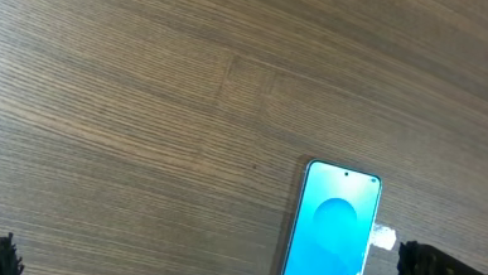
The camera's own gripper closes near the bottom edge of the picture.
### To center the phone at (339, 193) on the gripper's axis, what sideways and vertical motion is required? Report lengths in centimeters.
10.0cm right; 12.8cm down

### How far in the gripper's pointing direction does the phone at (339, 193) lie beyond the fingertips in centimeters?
~20.0cm

